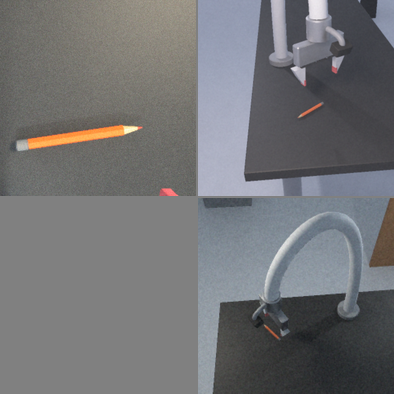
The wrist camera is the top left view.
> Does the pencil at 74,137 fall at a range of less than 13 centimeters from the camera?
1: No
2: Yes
1: No
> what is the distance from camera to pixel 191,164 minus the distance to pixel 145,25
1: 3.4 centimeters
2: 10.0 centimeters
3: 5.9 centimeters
1: 3.4 centimeters
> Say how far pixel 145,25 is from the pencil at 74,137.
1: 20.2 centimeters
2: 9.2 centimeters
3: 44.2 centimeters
2: 9.2 centimeters
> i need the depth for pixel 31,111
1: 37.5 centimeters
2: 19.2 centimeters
2: 19.2 centimeters
